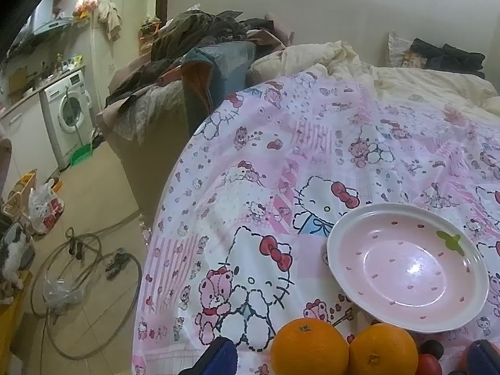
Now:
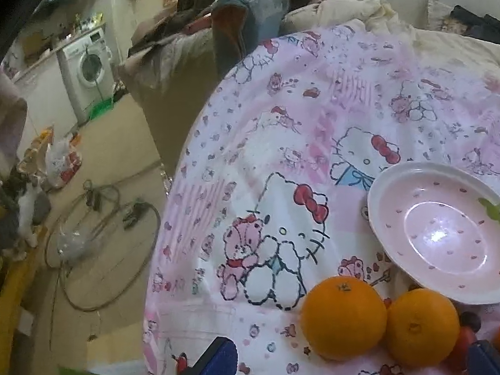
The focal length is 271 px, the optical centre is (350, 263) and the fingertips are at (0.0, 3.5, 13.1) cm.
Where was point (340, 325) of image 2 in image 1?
[306, 362]
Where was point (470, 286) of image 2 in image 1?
[431, 316]
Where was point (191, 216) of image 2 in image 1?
[169, 269]
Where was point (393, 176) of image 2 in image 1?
[352, 220]
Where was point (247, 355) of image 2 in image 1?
out of view
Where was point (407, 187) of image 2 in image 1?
[365, 230]
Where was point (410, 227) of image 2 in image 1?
[370, 268]
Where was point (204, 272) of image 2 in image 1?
[183, 320]
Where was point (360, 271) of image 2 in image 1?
[323, 312]
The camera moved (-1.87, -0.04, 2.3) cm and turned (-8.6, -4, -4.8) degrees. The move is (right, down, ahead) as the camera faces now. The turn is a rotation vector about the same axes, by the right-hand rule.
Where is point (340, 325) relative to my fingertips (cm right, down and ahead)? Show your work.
Match in image 1: (306, 362)
Lens distortion: too large to triangulate
Estimated depth ~ 17.8 cm
Right of the camera = (x - centre x) * depth / focal length = (340 - 350) * 17.8 / 271 = -0.7 cm
Down from the camera = (y - centre y) * depth / focal length = (325 - 263) * 17.8 / 271 = 4.1 cm
From the fingertips = (right, down, depth) - fingertips = (-0.7, 4.1, 17.8) - (0.0, 3.5, 13.1) = (-0.7, 0.6, 4.7) cm
If I closed now, would that point be between the fingertips? no
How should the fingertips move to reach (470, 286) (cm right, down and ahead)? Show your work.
Match in image 1: (431, 316)
Lens distortion: too large to triangulate
Estimated depth ~ 25.8 cm
Right of the camera ~ 12.3 cm
Down from the camera ~ 2.4 cm
From the fingertips = (right, down, depth) - fingertips = (12.3, 2.4, 25.8) - (0.0, 3.5, 13.1) = (12.3, -1.1, 12.7) cm
If I closed now, would that point be between the fingertips? no
